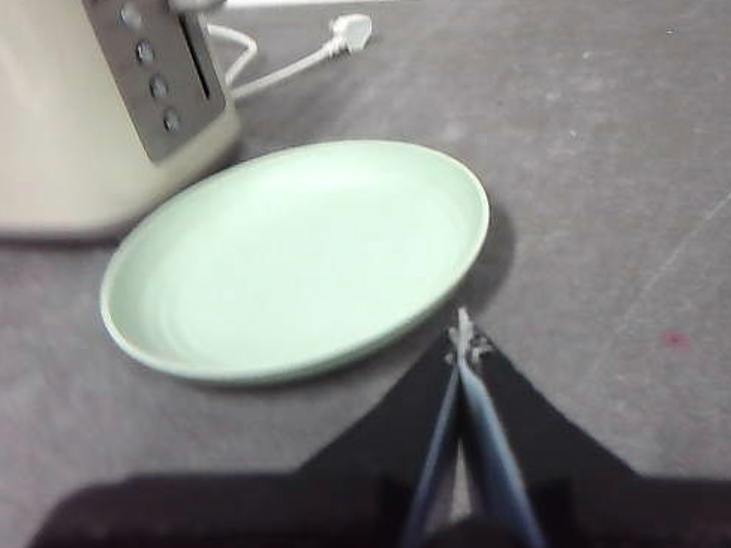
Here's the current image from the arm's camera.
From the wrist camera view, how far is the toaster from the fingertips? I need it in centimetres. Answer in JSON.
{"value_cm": 32}

